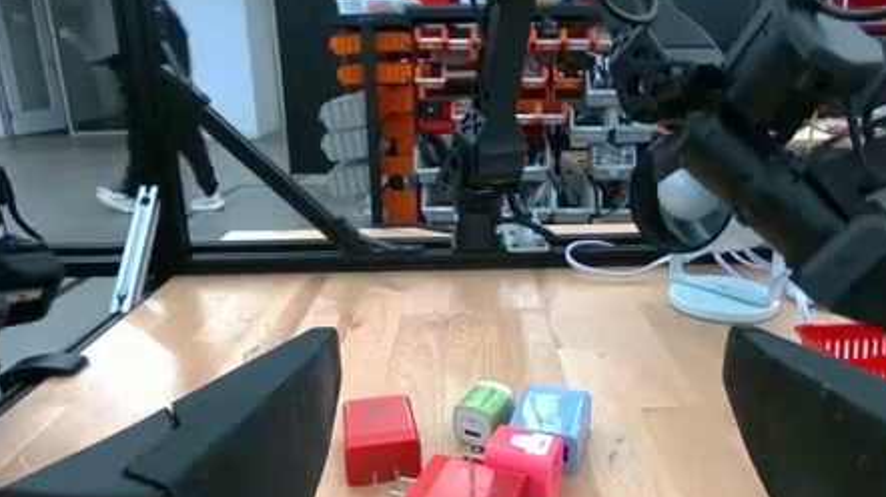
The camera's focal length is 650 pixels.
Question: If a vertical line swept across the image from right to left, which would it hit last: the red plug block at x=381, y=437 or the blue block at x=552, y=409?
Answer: The red plug block.

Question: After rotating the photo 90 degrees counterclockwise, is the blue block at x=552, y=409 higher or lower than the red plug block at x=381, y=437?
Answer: Higher.

